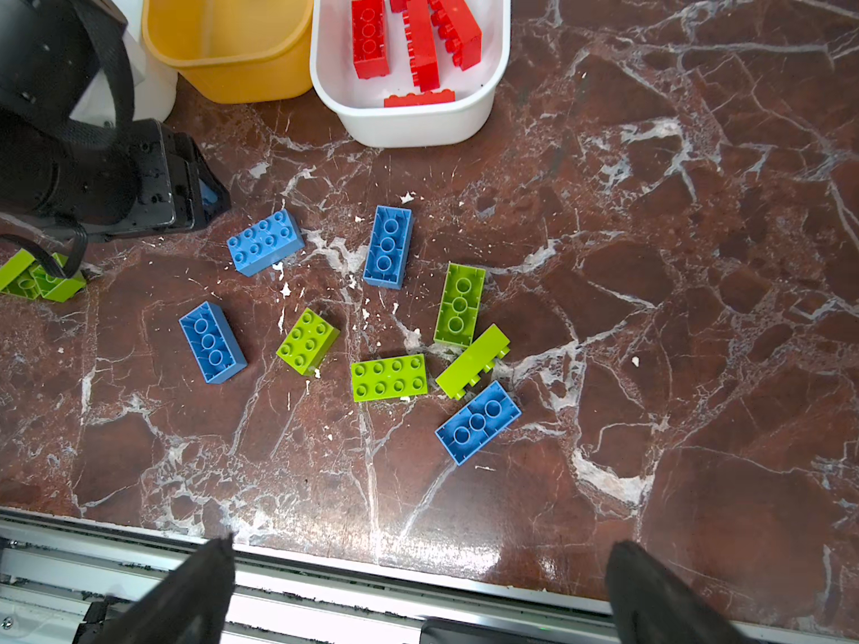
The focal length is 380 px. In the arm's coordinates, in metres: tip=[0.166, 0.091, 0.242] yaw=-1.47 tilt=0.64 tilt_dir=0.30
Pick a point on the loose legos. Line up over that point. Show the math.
Loose legos: pixel (388, 245)
Going straight down, the gripper lands at: (451, 450)
Error right in the picture ≈ -0.053 m
Error up in the picture ≈ 0.166 m
Picture right, in the arm's axes = (cos(yaw), sin(yaw)) = (cos(-1.47), sin(-1.47)) = (0.101, -0.995)
Picture up, in the arm's axes = (-sin(yaw), cos(yaw)) = (0.995, 0.101)
Move = error right × picture right + error up × picture up = -0.053 × (0.101, -0.995) + 0.166 × (0.995, 0.101) = (0.160, 0.070) m
Goal = tip + move = (0.166, 0.091) + (0.160, 0.070) = (0.326, 0.161) m
Length of the move = √(0.160² + 0.070²) = 0.175 m
Lined up to begin with (within 0.02 m)? 0.175 ≥ 0.02, so no
